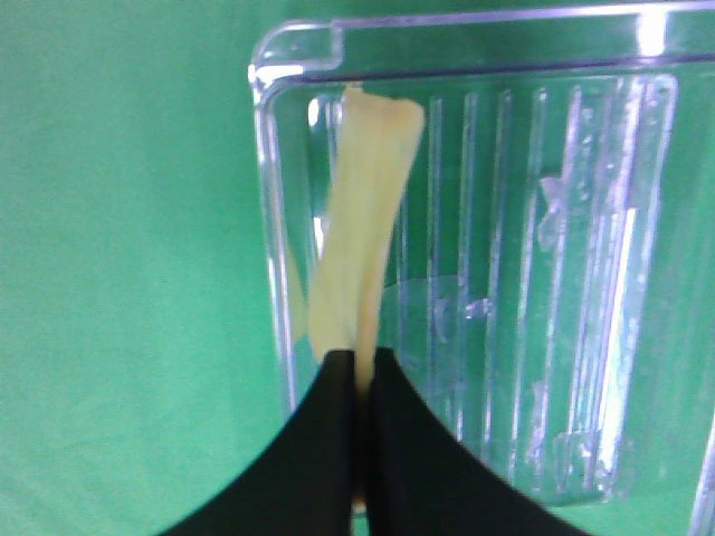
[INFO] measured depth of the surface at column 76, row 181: 19 cm.
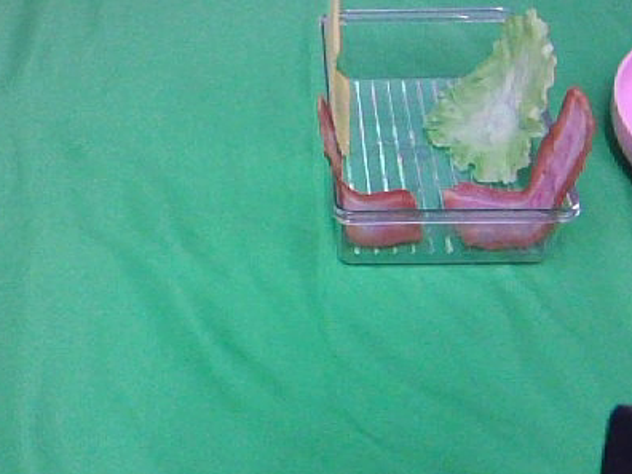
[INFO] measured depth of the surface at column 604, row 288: 46 cm.
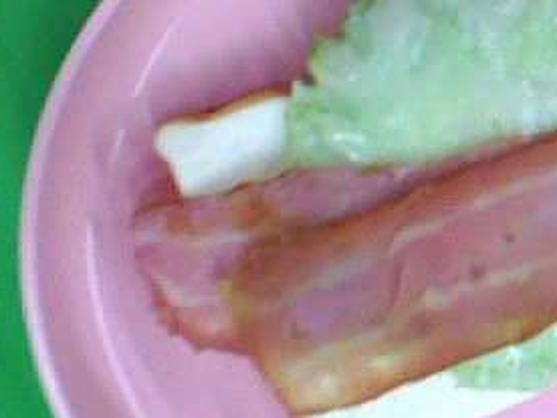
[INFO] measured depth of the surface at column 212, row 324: 25 cm.
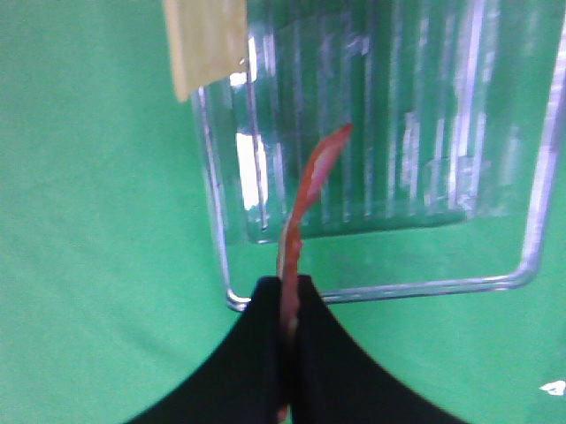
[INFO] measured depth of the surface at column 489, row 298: 25 cm.
